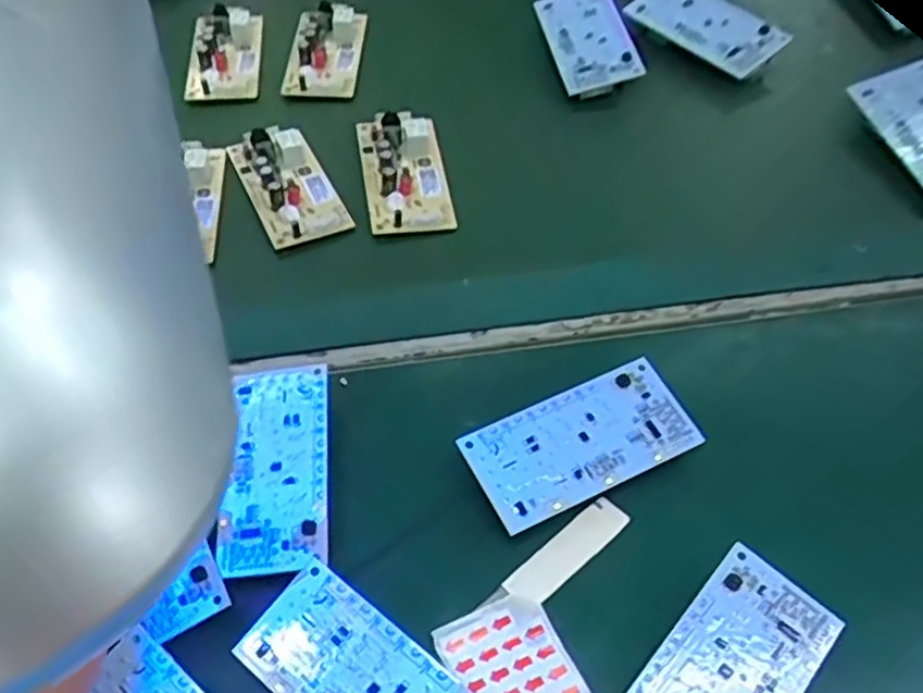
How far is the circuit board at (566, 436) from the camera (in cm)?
37.6
